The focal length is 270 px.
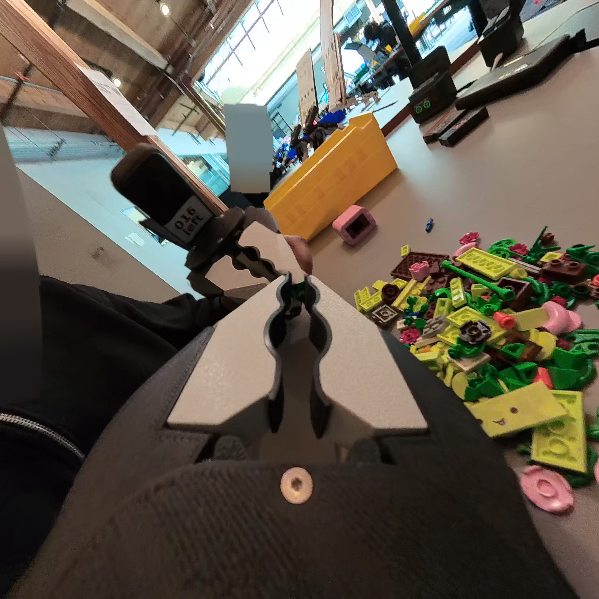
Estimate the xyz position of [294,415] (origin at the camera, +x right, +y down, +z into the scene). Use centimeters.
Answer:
(-0.5, 10.4, 24.3)

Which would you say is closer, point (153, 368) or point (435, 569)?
point (435, 569)

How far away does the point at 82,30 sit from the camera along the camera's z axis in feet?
10.569

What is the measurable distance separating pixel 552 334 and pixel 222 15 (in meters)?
6.872

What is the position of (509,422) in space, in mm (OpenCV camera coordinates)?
(96, 56, 123)

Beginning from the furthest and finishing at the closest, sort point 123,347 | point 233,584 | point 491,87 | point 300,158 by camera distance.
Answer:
point 300,158, point 491,87, point 123,347, point 233,584

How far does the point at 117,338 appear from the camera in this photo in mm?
314

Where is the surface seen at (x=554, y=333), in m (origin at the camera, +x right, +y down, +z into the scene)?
(0.130, 0.017, 0.138)

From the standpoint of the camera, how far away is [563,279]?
0.154 m

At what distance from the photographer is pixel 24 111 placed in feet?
11.141

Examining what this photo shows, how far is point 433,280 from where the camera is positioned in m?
0.222

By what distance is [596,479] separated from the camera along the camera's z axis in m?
0.097

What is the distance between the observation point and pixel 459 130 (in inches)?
14.90

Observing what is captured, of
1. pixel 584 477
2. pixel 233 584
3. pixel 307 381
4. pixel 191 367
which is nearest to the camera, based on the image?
pixel 233 584

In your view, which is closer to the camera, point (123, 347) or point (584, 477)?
point (584, 477)

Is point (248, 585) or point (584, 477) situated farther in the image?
point (584, 477)

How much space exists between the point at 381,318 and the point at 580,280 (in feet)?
0.412

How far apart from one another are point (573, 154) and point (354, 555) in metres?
0.322

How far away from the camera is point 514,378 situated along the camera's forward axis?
0.137 metres

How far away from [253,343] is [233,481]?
43mm

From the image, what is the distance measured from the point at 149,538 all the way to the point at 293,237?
23.4cm

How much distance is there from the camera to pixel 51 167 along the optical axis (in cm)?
369.5

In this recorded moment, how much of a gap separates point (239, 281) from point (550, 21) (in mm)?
689
